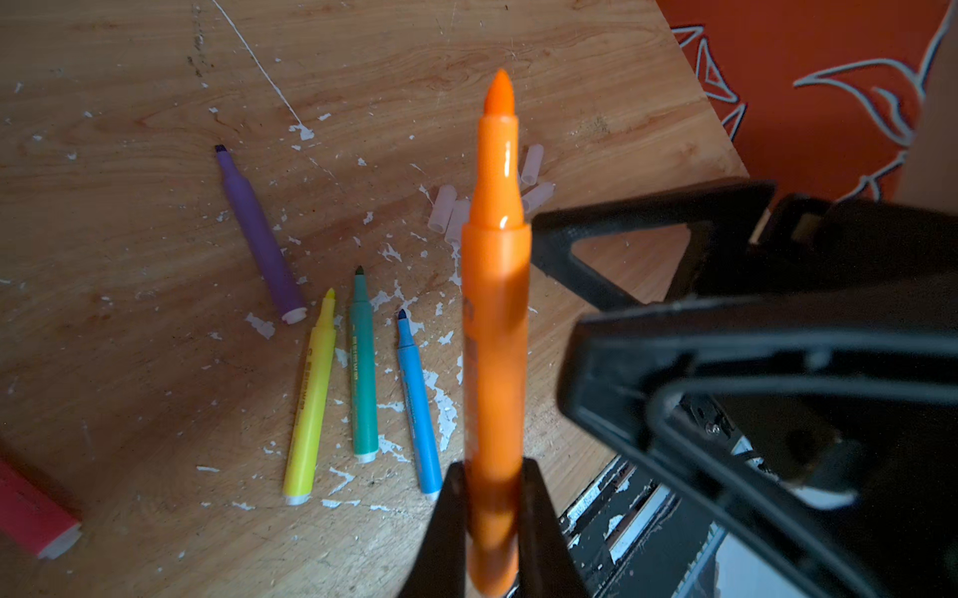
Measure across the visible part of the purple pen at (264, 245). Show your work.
Physical size: about 12.2 cm
Edge pixels: (219, 145), (298, 321)
Size in the image = sqrt((298 - 219)^2 + (321 - 145)^2) = 193 px
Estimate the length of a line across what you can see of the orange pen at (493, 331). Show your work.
Physical size: about 1.4 cm
Edge pixels: (463, 331), (527, 333)
Size in the image = sqrt((527 - 463)^2 + (333 - 331)^2) = 64 px
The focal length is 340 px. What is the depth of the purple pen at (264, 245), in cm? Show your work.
Depth = focal length * physical size / size in the image = 340 * 12.2 / 193 = 21.5 cm
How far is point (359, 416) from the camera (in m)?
0.219
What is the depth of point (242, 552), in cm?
19.0
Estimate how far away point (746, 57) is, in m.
0.507
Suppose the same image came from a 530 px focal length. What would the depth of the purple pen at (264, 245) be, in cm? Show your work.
Depth = focal length * physical size / size in the image = 530 * 12.2 / 193 = 33.5 cm
